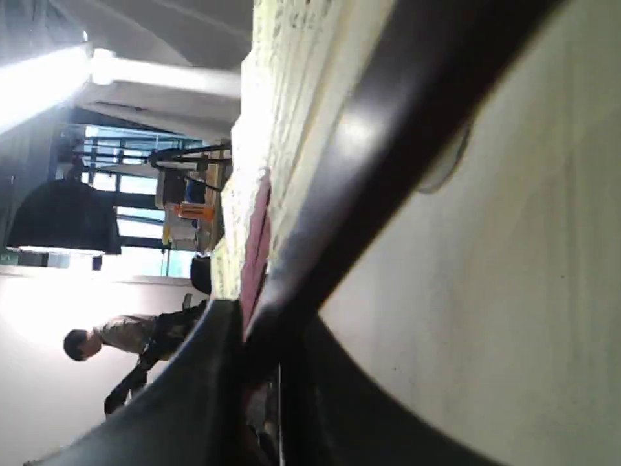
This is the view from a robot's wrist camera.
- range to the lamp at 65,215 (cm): 373.3
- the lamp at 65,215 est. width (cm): 63.2
